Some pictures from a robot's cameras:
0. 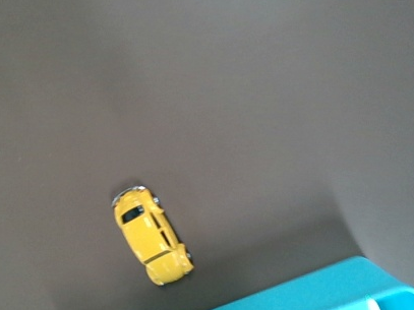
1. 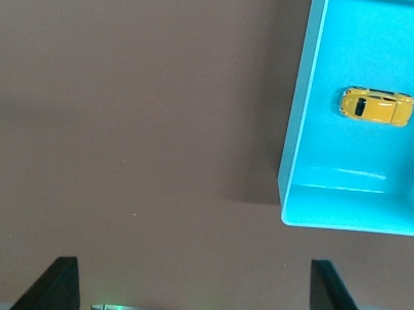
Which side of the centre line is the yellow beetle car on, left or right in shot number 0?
Left.
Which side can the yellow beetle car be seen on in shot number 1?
Right.
